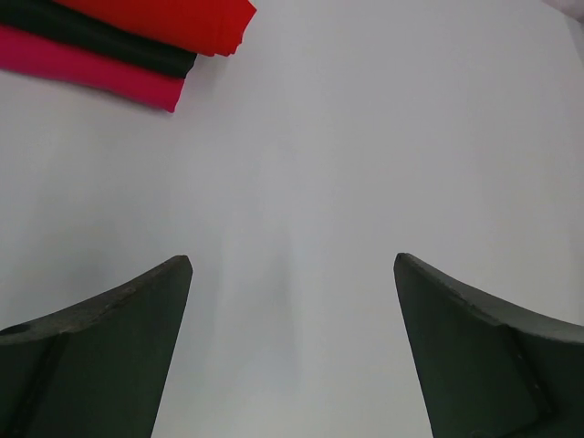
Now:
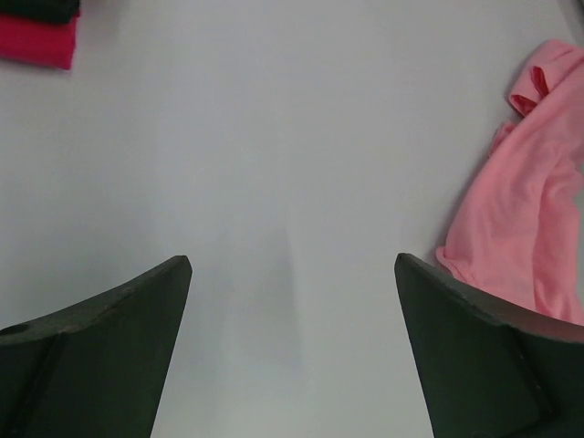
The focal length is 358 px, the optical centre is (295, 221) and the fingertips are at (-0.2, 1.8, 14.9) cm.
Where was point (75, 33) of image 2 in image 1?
[183, 84]
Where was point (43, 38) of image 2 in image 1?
[161, 87]
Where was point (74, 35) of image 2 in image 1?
[182, 85]
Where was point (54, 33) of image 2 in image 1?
[170, 84]
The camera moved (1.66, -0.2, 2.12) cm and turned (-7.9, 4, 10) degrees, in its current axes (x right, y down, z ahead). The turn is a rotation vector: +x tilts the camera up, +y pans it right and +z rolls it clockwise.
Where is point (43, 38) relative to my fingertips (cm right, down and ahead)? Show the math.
Match in image 1: (161, 87)
Lens distortion: small
With the camera's turn undone = (161, 87) rotated by (7.9, -4, -10) degrees = (94, 53)
Disparity in x = 94 - 43 = 51 px
Pixels from centre = 94 - 295 = -201 px
Depth = (focal length * move right - pixels from centre * move ahead) / disparity = (358 * 1.66 - (-201) * 2.12) / 51 = (594.28 - (-426.12)) / 51 = 1020.4 / 51 = 20.0 cm
Right of the camera ~ -14.3 cm
Down from the camera ~ -10.4 cm
Offset = (right, down, depth) - fingertips = (-14.3, -10.4, 20.0) - (-0.2, 1.8, 14.9) = (-14.1, -12.2, 5.1) cm
Between the fingers? no
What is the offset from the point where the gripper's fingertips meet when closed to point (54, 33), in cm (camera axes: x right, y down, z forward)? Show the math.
Match in image 1: (170, 84)
Lens distortion: small
With the camera's turn undone = (170, 84) rotated by (7.9, -4, -10) degrees = (104, 48)
Disparity in x = 104 - 54 = 50 px
Pixels from centre = 104 - 295 = -191 px
Depth = (focal length * move right - pixels from centre * move ahead) / disparity = (358 * 1.66 - (-191) * 2.12) / 50 = (594.28 - (-404.92)) / 50 = 999.2 / 50 = 20.0 cm
Right of the camera ~ -13.6 cm
Down from the camera ~ -10.7 cm
Offset = (right, down, depth) - fingertips = (-13.6, -10.7, 20.0) - (-0.2, 1.8, 14.9) = (-13.4, -12.5, 5.1) cm
Between the fingers? no
